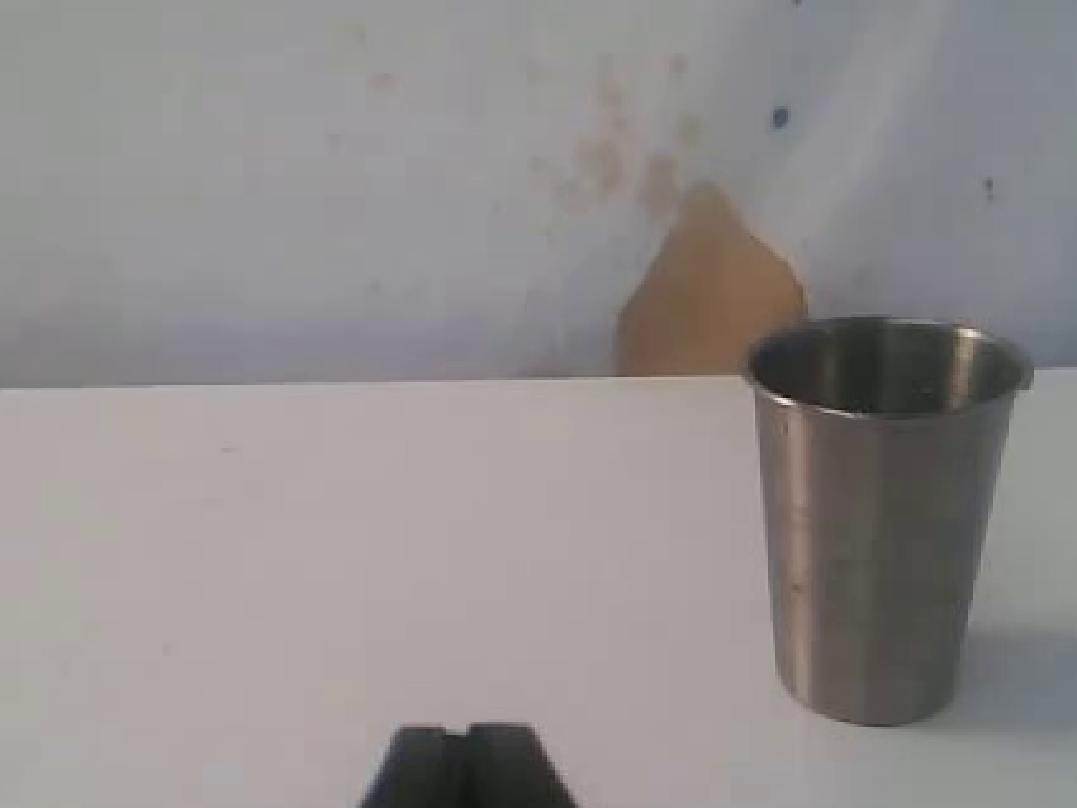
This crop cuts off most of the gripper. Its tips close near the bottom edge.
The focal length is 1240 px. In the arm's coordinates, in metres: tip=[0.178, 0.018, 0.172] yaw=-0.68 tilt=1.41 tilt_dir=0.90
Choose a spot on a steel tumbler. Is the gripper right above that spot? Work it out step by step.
Steel tumbler: pixel (883, 515)
Where the gripper would land: below the picture
Gap right in the picture ≈ 0.126 m
Gap up in the picture ≈ 0.240 m
Picture right, in the arm's axes = (cos(yaw), sin(yaw)) = (cos(-0.68), sin(-0.68)) = (0.778, -0.629)
Picture up, in the arm's axes = (-sin(yaw), cos(yaw)) = (0.629, 0.778)
Move = gap right × picture right + gap up × picture up = 0.126 × (0.778, -0.629) + 0.240 × (0.629, 0.778) = (0.249, 0.107) m
New position = tip + move = (0.178, 0.018) + (0.249, 0.107) = (0.427, 0.125) m
Distance to move = √(0.249² + 0.107²) = 0.271 m
Lined up (within 0.02 m)? 0.271 ≥ 0.02, so no
